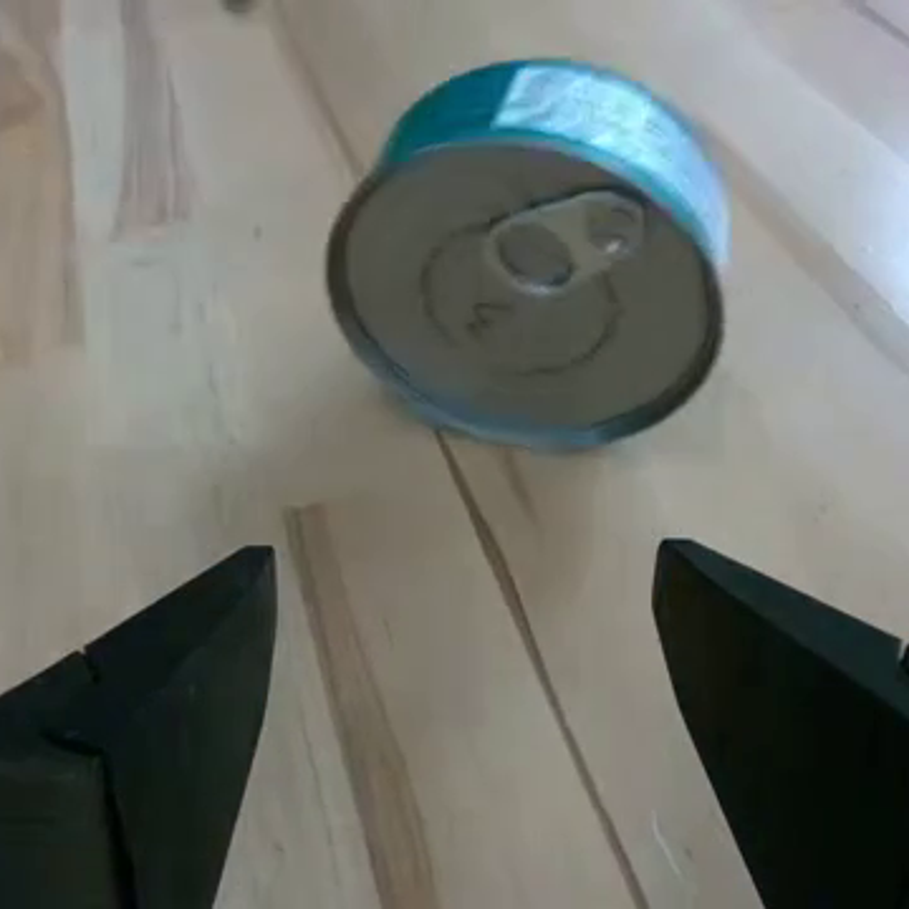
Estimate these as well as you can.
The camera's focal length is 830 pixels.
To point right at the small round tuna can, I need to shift 13 mm right and 38 mm up.
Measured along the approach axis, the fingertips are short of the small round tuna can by 69 mm.
